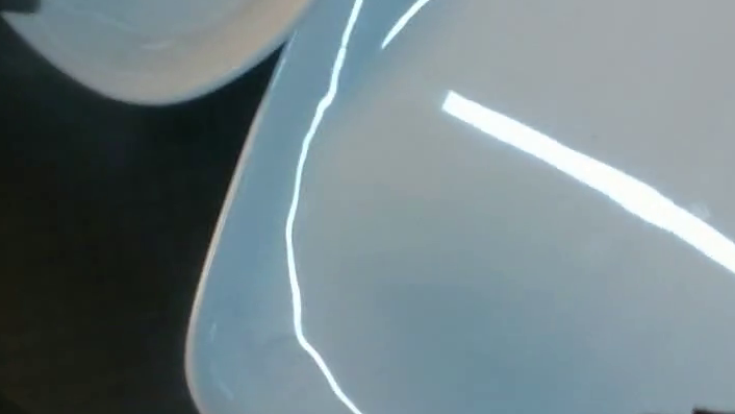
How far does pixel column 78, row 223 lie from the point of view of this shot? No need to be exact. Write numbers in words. Thirty-three centimetres
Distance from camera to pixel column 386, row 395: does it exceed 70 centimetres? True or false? False
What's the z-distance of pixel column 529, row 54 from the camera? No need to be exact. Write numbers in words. Thirty-three centimetres
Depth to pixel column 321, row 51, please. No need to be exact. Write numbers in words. Thirty-three centimetres
